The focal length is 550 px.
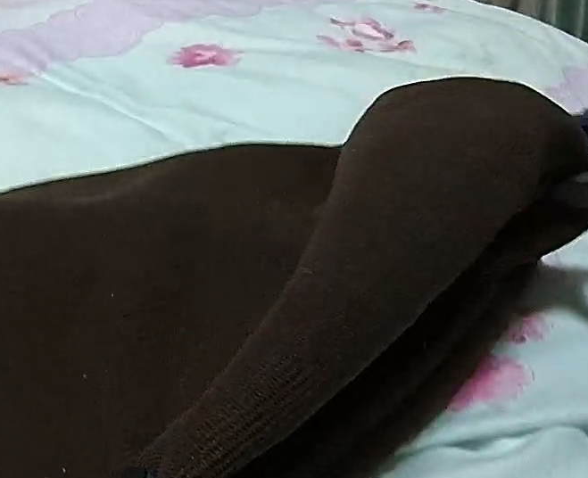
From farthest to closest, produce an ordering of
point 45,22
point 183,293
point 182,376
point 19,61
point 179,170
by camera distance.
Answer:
point 45,22 → point 19,61 → point 179,170 → point 183,293 → point 182,376

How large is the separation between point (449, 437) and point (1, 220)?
17.9cm

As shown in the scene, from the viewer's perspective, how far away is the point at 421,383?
181mm

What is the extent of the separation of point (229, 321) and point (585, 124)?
18.5cm

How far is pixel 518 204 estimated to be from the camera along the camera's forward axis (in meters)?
0.183

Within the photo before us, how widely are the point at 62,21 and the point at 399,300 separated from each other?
495 mm

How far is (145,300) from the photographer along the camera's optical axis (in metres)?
0.168

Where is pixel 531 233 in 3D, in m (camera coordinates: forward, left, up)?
(0.218, -0.101, 0.006)

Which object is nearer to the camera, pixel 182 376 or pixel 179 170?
pixel 182 376

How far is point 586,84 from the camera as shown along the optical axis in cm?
51.6

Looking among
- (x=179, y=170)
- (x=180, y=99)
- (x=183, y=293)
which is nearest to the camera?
(x=183, y=293)

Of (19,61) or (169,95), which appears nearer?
(169,95)

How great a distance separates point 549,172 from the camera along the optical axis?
202mm

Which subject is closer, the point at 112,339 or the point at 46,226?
the point at 112,339

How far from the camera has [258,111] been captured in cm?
35.9

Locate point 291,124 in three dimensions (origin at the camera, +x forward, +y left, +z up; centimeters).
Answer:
(34.6, 0.0, 7.3)

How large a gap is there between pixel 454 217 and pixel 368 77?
0.930 ft

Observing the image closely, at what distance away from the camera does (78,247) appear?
17.9 centimetres

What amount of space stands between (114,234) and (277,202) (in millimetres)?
63

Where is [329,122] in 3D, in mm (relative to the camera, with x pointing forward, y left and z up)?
(355, -25, 76)

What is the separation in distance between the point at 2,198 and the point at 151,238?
67mm

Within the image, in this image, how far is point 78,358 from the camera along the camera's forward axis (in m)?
0.149

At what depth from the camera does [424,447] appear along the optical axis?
0.562 ft
